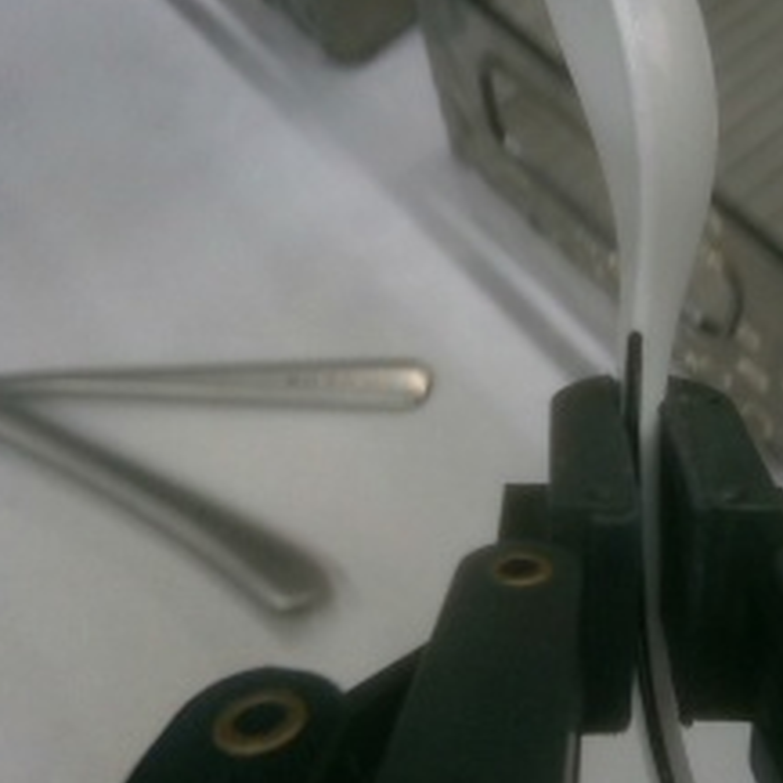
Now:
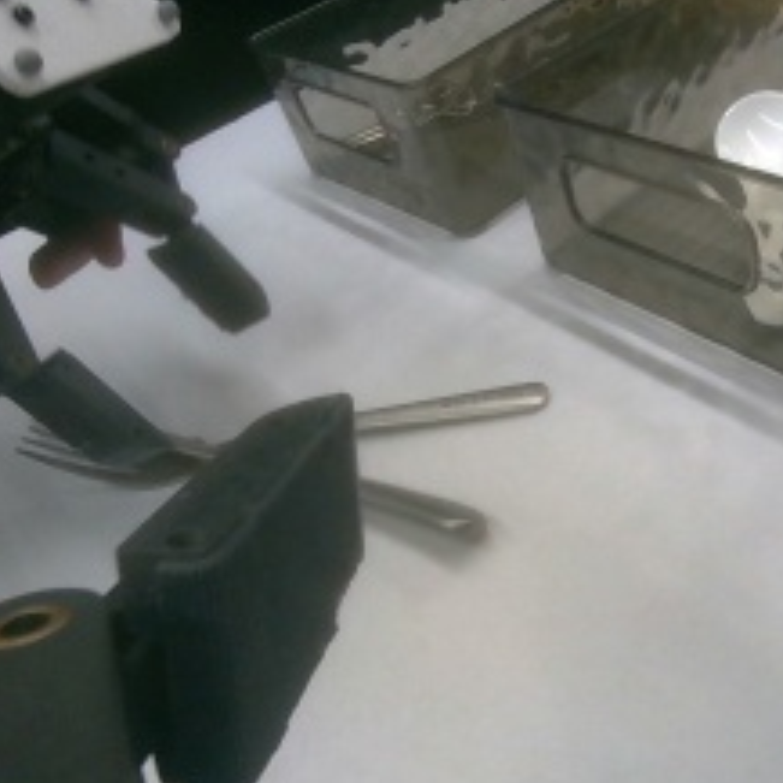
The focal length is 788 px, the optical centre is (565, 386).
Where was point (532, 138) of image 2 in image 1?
[440, 7]
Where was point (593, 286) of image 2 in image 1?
[511, 207]
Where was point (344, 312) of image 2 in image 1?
[166, 168]
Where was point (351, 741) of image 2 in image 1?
out of view
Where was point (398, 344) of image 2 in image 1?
[238, 247]
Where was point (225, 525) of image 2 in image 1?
on the gripper
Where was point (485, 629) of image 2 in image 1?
hidden
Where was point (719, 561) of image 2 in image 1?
hidden
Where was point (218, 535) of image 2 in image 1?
on the gripper
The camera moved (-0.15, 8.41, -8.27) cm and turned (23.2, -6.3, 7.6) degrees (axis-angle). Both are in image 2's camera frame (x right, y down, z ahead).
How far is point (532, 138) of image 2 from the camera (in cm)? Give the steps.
Same point in image 1: (440, 7)
Lens distortion: small
Without the rotation = (440, 7) rotated by (-23.2, 6.3, -7.6) degrees = (512, 365)
Shift in y = 365 - 138 = 227 px
Pixels from centre = 365 - 386 = -21 px
Depth = (focal length * move down - pixels from centre * move ahead) / shift = (788 * 8.41 - (-21) * (-8.27)) / 227 = (6627.08 - 173.67) / 227 = 6453.41 / 227 = 28.4 cm
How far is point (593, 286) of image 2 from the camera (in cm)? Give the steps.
Same point in image 1: (511, 207)
Lens distortion: small
Without the rotation = (511, 207) rotated by (-23.2, 6.3, -7.6) degrees = (597, 533)
Shift in y = 533 - 286 = 247 px
Pixels from centre = 533 - 386 = 147 px
Depth = (focal length * move down - pixels from centre * move ahead) / shift = (788 * 8.41 - 147 * (-8.27)) / 247 = (6627.08 - (-1215.69)) / 247 = 7842.77 / 247 = 31.8 cm
